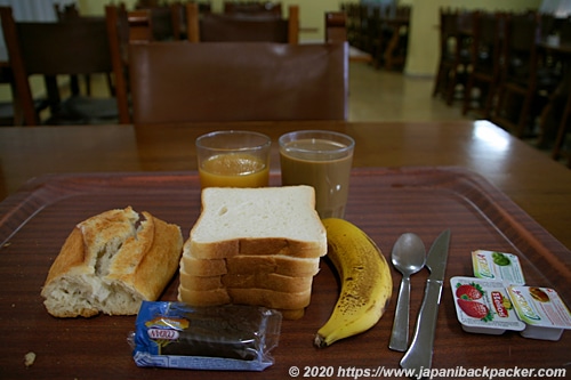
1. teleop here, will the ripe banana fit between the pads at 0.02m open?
No.
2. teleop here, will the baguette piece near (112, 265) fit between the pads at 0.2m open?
Yes.
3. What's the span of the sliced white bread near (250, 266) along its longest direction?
0.104m.
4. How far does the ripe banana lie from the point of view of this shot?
0.455m.
